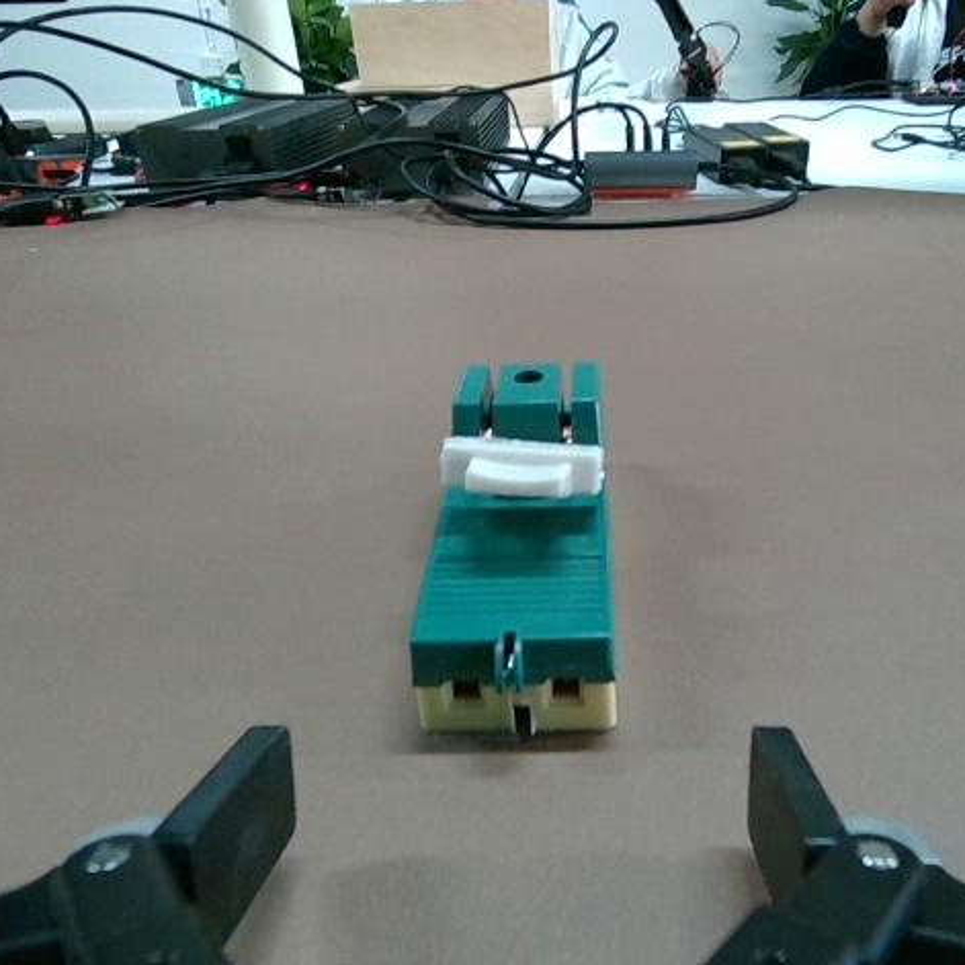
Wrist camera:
the load switch measured width: 4.3 cm.
